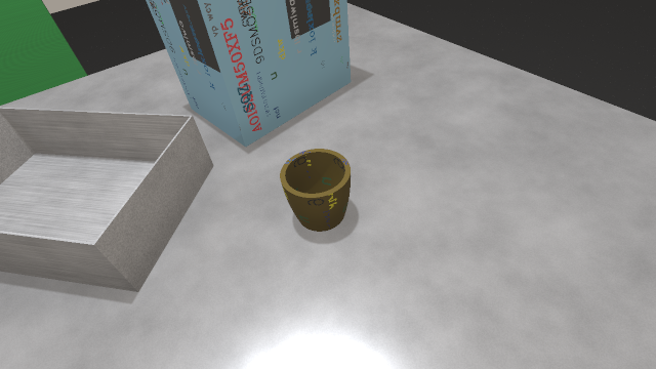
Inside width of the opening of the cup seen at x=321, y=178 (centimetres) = 4.2 centimeters
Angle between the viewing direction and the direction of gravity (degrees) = 45 deg
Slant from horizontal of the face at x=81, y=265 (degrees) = 90 deg
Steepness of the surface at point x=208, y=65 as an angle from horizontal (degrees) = 90 deg
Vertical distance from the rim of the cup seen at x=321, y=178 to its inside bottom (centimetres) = 4.0 centimeters
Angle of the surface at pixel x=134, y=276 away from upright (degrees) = 0 deg
